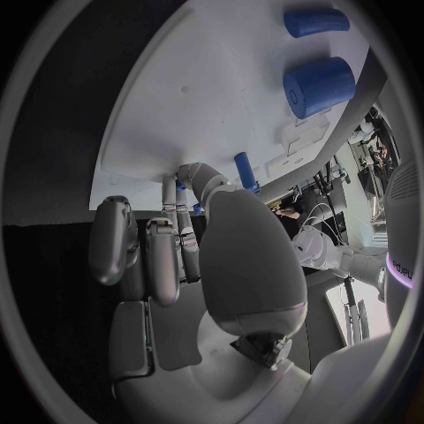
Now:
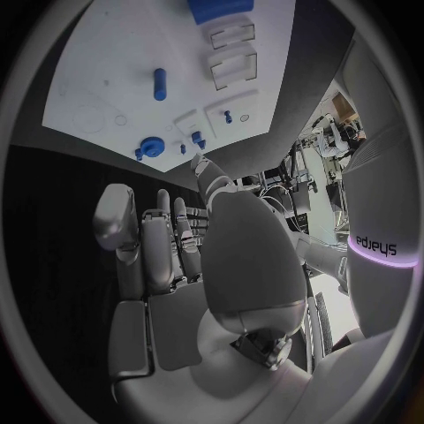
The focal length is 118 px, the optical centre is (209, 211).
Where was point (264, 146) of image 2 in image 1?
[307, 168]
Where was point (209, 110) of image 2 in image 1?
[271, 165]
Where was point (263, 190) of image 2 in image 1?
[297, 194]
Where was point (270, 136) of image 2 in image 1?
[314, 161]
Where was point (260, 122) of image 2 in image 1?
[309, 157]
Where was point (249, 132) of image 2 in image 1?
[298, 166]
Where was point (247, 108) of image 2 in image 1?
[303, 153]
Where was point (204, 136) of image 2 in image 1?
[259, 181]
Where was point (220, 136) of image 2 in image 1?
[273, 177]
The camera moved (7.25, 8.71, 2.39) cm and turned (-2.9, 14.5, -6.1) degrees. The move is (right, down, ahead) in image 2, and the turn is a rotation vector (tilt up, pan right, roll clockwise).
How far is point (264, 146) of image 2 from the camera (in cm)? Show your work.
In image 1: (307, 168)
Lens distortion: too large to triangulate
Depth by eye ≈ 40.8 cm
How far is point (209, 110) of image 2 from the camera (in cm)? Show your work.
In image 1: (271, 165)
Lens distortion: too large to triangulate
Depth by eye ≈ 20.3 cm
